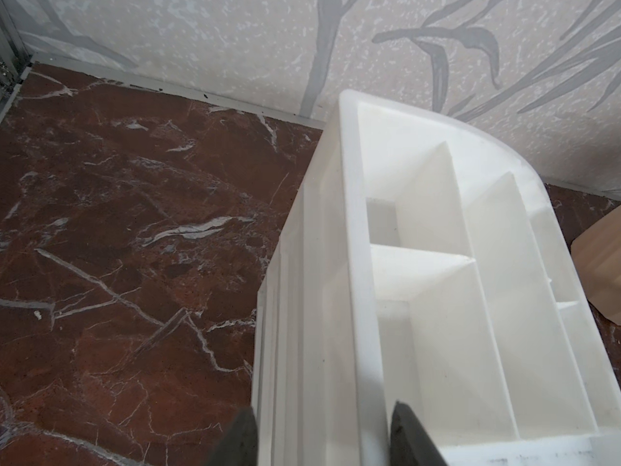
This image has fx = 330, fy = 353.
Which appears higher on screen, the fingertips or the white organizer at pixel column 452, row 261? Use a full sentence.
The white organizer at pixel column 452, row 261 is higher in the picture.
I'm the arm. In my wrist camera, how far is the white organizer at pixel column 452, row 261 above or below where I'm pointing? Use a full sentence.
In the gripper frame, the vertical correction needed to align with the white organizer is 1.3 cm up.
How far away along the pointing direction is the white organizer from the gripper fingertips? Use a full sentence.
Along the tool axis, the white organizer sits beyond the tool tip by 6.3 cm.
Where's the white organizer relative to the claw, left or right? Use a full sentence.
To line up with the white organizer, the gripper must shift right.
